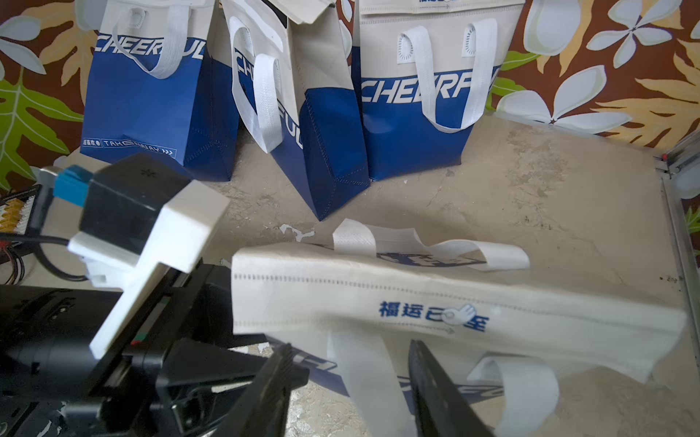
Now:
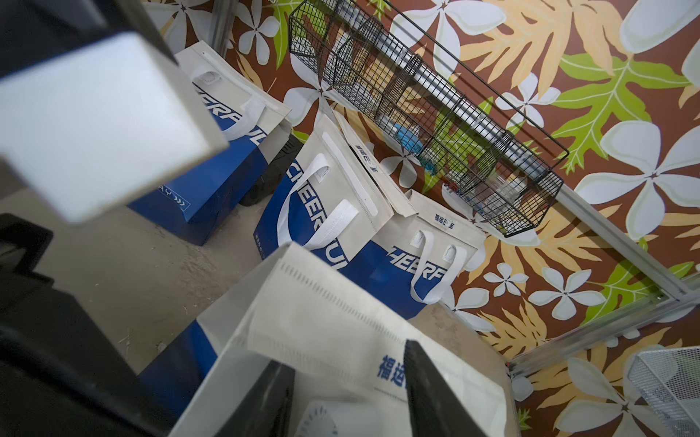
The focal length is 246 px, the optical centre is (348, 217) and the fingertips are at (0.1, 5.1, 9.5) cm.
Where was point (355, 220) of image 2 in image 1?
[278, 71]
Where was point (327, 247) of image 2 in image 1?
[283, 119]
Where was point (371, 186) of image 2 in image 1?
[270, 14]
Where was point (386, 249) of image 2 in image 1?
[359, 88]
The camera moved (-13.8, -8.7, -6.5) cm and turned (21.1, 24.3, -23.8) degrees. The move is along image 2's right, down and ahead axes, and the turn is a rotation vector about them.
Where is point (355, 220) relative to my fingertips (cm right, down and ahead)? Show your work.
Match in image 1: (278, 71)
Lens distortion: small
Corrected for the turn = (278, 71) rotated by (-21.1, -24.3, 23.8) degrees = (222, 124)
Disparity in x = 222 − 355 = -133 px
Pixels from centre = 222 − 348 = -126 px
Depth = (focal length × move right − pixels from centre × move ahead) / disparity = (246 × (-13.8) − (-126) × (-6.5)) / (-133) = (-3394.8 − 819) / (-133) = -4213.8 / (-133) = 31.7 cm
Right of the camera = (x − centre x) × depth / focal length = (355 − 348) × 31.7 / 246 = 0.9 cm
Down from the camera = (y − centre y) × depth / focal length = (220 − 217) × 31.7 / 246 = 0.4 cm
Offset = (right, down, depth) − fingertips = (0.9, 0.4, 31.7) − (0.1, 5.1, 9.5) = (0.8, -4.7, 22.2) cm
Between the fingers? no
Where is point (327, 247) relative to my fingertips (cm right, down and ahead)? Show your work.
Match in image 1: (283, 119)
Lens distortion: small
Corrected for the turn = (283, 119) rotated by (-21.1, -24.3, 23.8) degrees = (200, 163)
Disparity in x = 200 − 327 = -127 px
Pixels from centre = 200 − 348 = -148 px
Depth = (focal length × move right − pixels from centre × move ahead) / disparity = (246 × (-13.8) − (-148) × (-6.5)) / (-127) = (-3394.8 − 962) / (-127) = -4356.8 / (-127) = 34.3 cm
Right of the camera ≈ -2.9 cm
Down from the camera ≈ 3.8 cm
Offset = (right, down, depth) − fingertips = (-2.9, 3.8, 34.3) − (0.1, 5.1, 9.5) = (-3.0, -1.3, 24.8) cm
Between the fingers? no
